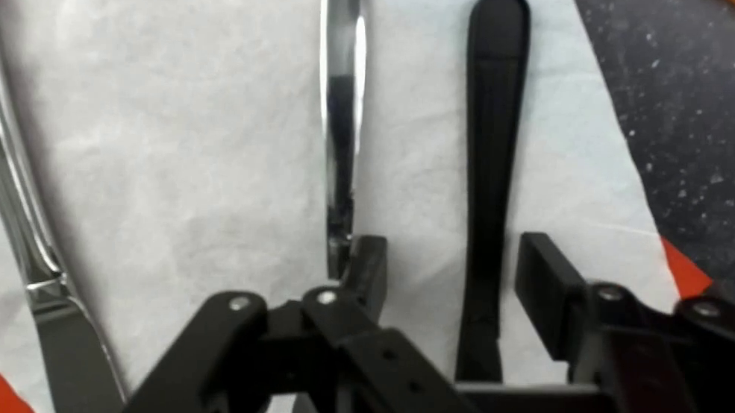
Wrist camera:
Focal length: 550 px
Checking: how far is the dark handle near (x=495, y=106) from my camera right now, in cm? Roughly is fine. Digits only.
15

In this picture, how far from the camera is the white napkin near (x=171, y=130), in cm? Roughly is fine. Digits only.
15

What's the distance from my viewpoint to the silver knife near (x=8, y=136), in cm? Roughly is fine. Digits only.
14

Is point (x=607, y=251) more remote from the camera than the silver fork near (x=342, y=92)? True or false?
True.

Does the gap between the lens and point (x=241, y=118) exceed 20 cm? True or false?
False.

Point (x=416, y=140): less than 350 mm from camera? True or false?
True.

